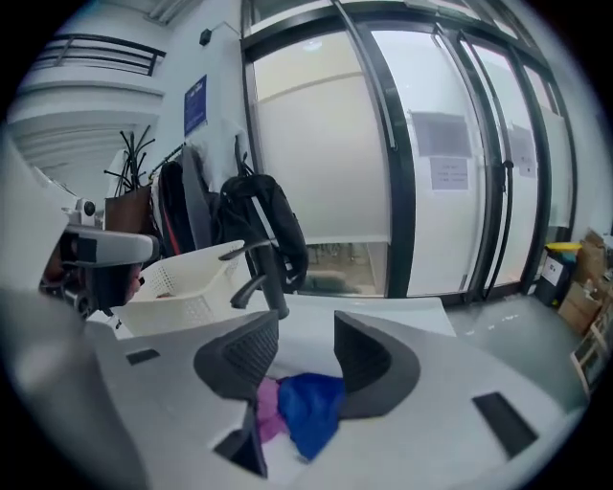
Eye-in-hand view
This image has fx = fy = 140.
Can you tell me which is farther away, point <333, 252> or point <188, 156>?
point <333, 252>
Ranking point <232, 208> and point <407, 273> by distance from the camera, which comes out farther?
point <407, 273>
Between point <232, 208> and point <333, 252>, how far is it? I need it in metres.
0.948
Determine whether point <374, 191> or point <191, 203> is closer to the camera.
point <191, 203>
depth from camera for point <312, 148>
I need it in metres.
0.900
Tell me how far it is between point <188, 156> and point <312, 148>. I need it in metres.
0.757
